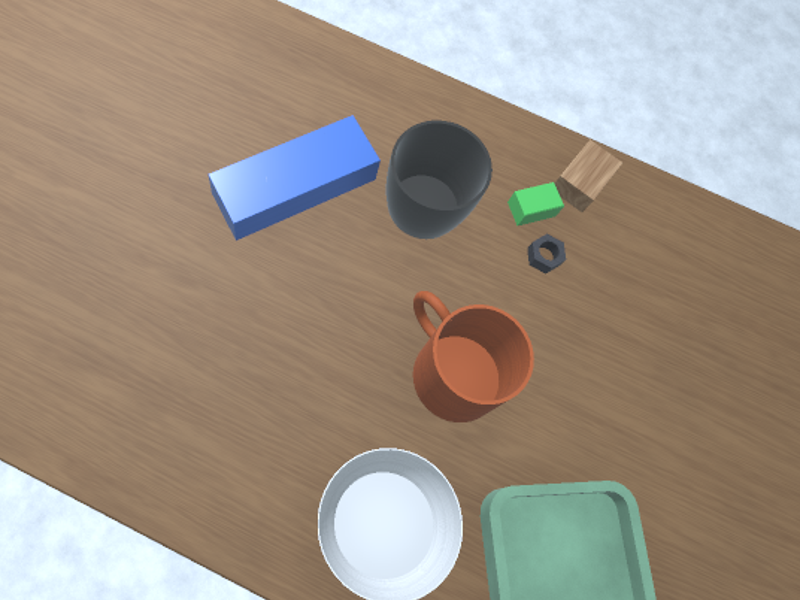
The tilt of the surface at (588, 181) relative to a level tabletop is 0°.
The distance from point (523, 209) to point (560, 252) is 5.7 centimetres.
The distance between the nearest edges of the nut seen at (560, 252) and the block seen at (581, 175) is 5.2 centimetres.
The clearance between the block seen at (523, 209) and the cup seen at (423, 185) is 4.6 centimetres.
